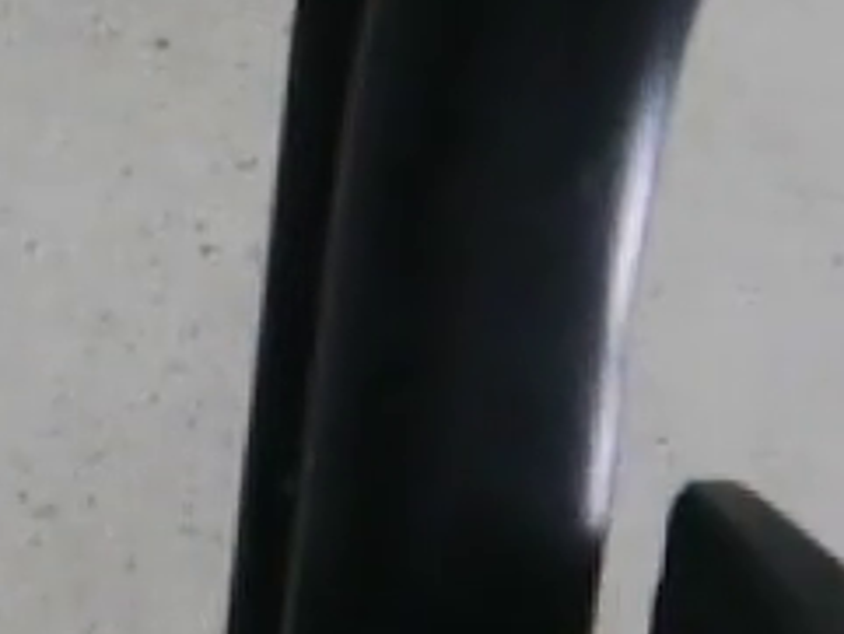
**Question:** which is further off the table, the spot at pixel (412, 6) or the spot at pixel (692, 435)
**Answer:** The spot at pixel (412, 6) is higher.

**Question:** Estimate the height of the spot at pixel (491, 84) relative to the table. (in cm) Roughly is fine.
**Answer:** It's 7 cm up.

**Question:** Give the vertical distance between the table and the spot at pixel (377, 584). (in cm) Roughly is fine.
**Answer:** It's 7 cm up.

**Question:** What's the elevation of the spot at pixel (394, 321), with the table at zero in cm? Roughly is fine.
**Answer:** It's 7 cm up.

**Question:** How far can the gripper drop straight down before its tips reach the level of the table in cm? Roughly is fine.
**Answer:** I'd estimate 5 cm.

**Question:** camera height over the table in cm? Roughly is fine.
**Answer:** It's 16 cm up.

